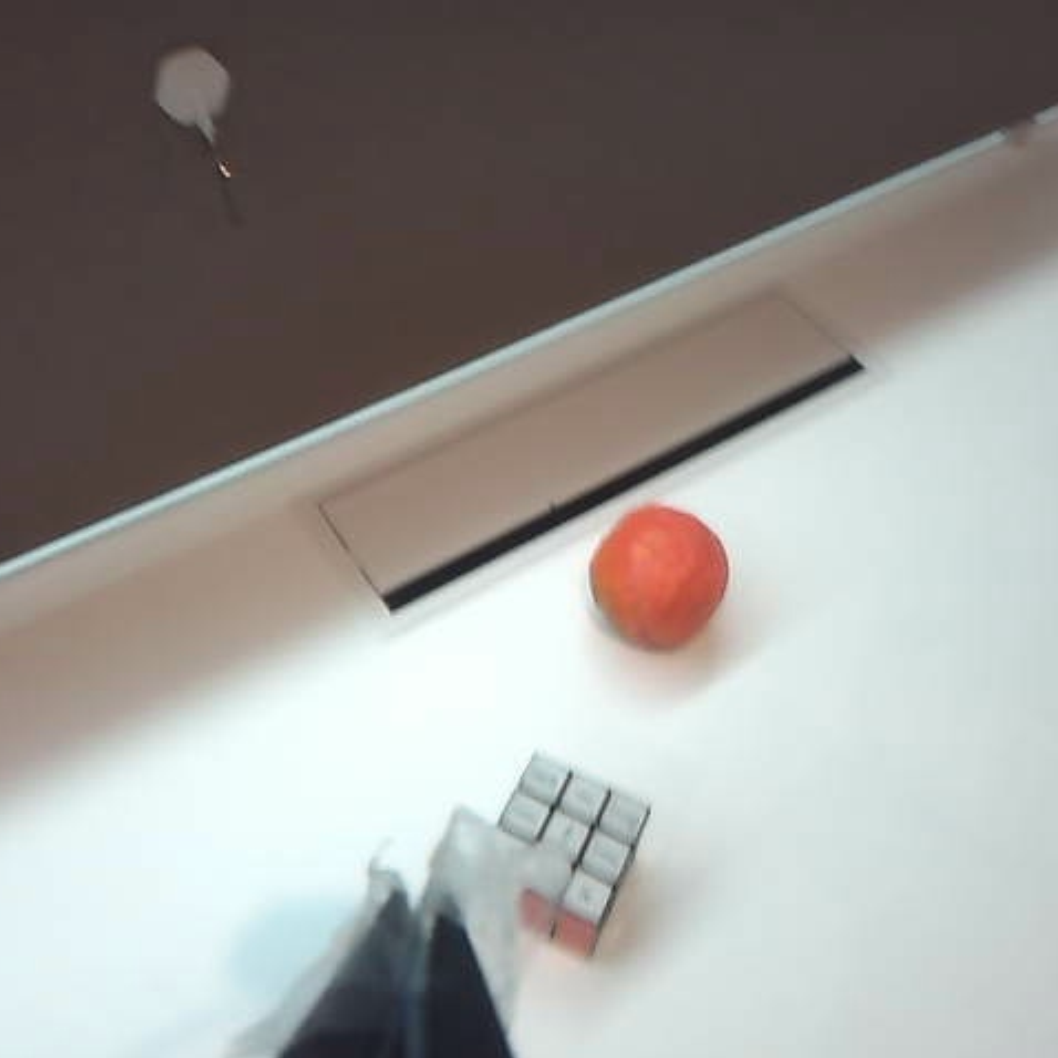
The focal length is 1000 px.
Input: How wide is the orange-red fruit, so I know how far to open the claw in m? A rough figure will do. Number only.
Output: 0.07
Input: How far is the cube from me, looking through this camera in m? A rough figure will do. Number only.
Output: 0.42
